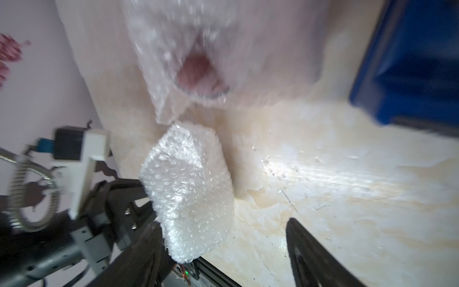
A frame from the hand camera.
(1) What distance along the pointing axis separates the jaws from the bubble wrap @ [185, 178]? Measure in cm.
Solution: 5.8 cm
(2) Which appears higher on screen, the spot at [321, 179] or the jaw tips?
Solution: the spot at [321, 179]
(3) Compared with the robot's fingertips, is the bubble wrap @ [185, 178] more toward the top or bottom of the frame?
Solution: top
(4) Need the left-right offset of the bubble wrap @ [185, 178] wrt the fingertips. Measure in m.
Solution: 0.038 m left
